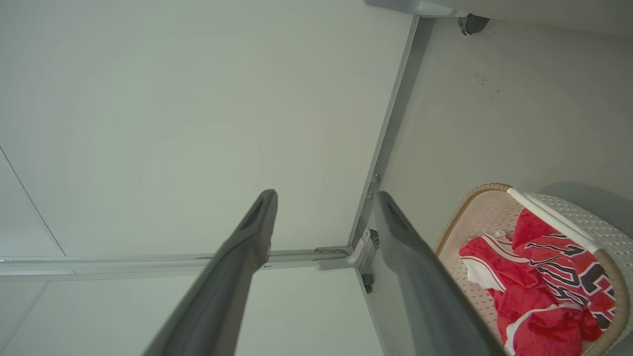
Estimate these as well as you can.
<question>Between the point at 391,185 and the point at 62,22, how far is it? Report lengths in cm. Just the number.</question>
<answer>104.2</answer>
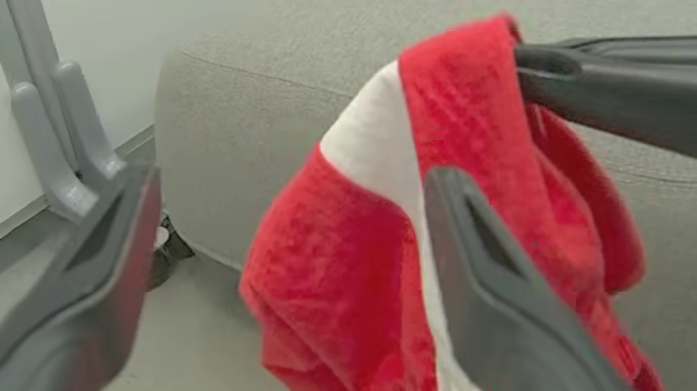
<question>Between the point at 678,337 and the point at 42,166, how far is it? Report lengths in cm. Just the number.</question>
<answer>71.7</answer>
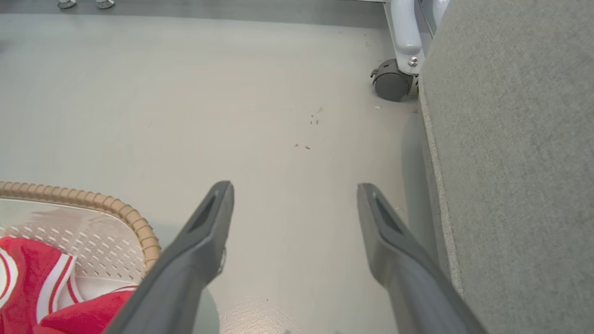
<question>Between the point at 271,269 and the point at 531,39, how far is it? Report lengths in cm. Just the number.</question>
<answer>29.1</answer>
